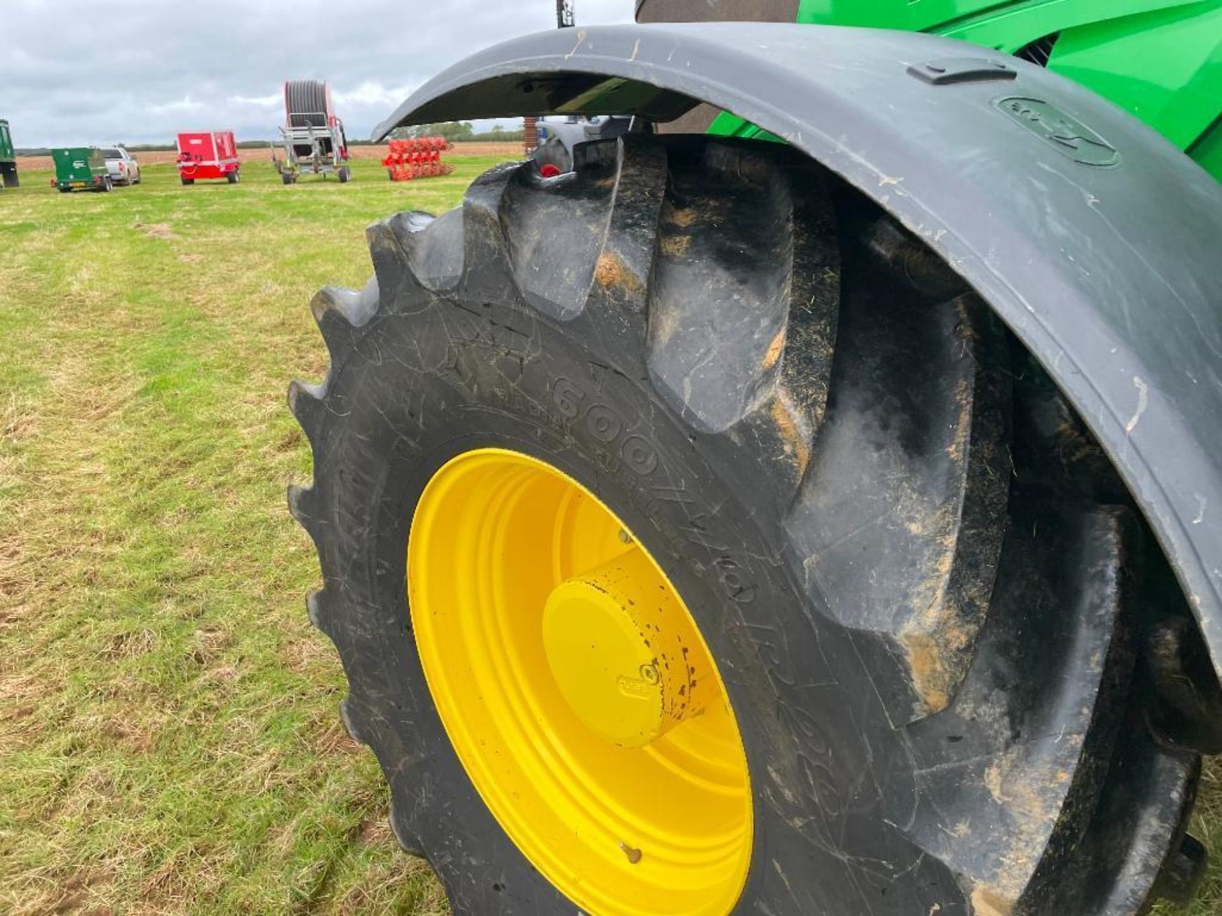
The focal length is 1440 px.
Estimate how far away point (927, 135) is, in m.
1.14
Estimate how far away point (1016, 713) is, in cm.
119.7
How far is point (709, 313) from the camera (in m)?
1.32
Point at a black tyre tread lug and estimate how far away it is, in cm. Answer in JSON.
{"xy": [908, 483], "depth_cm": 122.3}
